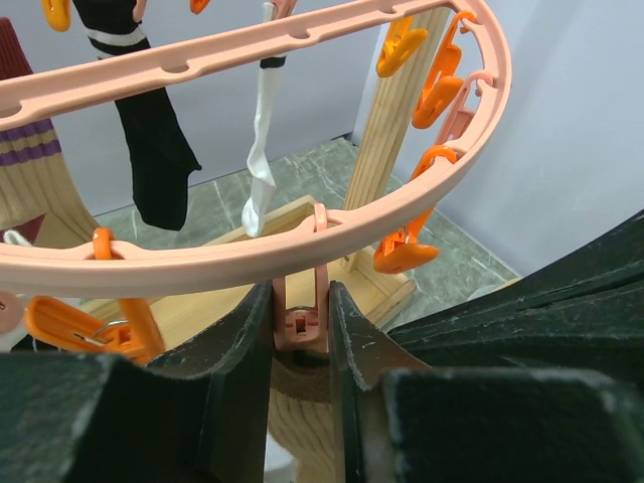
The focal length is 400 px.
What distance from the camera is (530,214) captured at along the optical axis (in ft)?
2.236

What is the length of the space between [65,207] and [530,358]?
0.422 metres

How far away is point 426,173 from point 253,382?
3.59 inches

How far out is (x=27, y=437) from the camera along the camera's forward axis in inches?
1.20

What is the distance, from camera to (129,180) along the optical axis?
0.630 metres

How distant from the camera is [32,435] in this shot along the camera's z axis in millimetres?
31

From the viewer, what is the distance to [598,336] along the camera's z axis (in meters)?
0.094

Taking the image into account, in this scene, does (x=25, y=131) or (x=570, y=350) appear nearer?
(x=570, y=350)

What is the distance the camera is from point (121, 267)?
0.329 ft

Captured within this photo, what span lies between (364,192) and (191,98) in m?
0.311

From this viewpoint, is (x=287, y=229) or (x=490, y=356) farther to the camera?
(x=287, y=229)

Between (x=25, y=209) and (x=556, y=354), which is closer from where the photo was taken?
(x=556, y=354)

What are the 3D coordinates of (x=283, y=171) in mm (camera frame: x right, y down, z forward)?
(-73, -141, 769)

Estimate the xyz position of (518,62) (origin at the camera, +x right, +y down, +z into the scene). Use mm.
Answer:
(304, -278, 598)

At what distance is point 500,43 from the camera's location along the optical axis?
19.7cm

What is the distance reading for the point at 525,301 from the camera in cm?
11.1

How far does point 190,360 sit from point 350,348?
0.033 m

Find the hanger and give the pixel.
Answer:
(201, 260)
